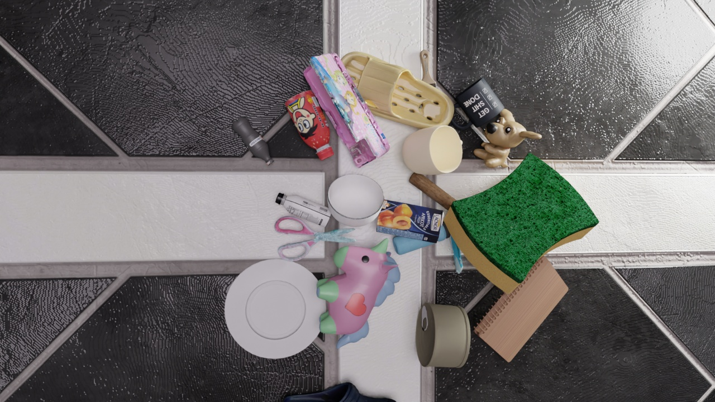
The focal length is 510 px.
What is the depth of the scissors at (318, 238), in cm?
104.2
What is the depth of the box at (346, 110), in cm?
100.7
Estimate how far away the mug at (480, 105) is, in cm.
107.9
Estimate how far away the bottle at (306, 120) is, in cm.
103.6
